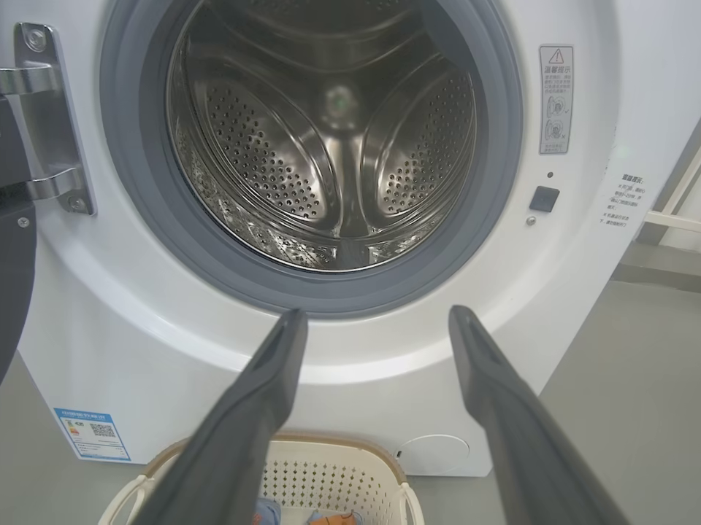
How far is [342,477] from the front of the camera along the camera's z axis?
44.4 centimetres

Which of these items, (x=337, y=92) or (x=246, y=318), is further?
(x=337, y=92)

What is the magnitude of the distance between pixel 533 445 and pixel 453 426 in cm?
42.1

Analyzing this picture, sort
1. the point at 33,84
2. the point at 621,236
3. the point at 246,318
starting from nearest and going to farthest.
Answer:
the point at 33,84 < the point at 621,236 < the point at 246,318

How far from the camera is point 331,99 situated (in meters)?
0.517

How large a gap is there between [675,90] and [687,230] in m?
1.345

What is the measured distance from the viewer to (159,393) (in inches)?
15.71

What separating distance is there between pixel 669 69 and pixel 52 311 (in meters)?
0.538

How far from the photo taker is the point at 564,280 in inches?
12.64

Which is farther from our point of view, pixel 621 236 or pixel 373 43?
pixel 373 43

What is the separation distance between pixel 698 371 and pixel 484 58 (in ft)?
3.328

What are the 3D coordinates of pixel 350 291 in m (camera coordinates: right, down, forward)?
(0.001, 0.029, 0.364)

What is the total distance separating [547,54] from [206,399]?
449 millimetres

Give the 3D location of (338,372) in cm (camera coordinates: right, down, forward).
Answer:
(-1.3, 12.0, 39.9)

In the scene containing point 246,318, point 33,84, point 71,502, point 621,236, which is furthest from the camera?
point 71,502

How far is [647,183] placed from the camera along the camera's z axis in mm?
269

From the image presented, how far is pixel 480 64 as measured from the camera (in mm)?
244

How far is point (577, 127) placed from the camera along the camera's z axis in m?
0.263

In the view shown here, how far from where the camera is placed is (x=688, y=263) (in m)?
1.178

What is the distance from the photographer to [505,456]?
0.068 meters

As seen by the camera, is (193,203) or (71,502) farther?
(71,502)

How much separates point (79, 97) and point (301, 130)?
31.7 centimetres

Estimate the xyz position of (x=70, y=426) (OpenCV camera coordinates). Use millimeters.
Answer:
(-319, 188, 433)
